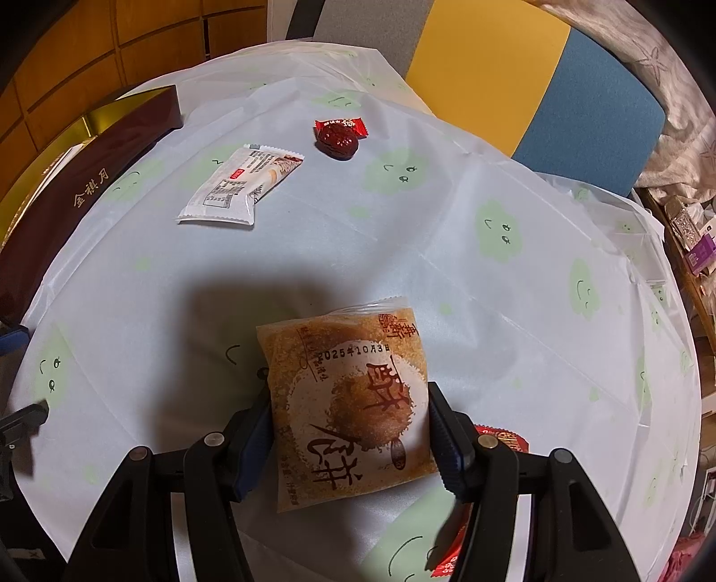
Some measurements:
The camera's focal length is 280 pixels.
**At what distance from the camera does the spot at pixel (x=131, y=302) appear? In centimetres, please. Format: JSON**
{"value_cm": 11.8}

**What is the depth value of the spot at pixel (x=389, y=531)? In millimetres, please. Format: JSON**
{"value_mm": 92}

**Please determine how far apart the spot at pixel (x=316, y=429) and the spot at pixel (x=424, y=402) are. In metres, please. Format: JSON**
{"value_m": 0.041}

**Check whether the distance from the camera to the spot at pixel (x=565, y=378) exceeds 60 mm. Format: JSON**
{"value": true}

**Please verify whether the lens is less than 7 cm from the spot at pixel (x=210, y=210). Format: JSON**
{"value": false}

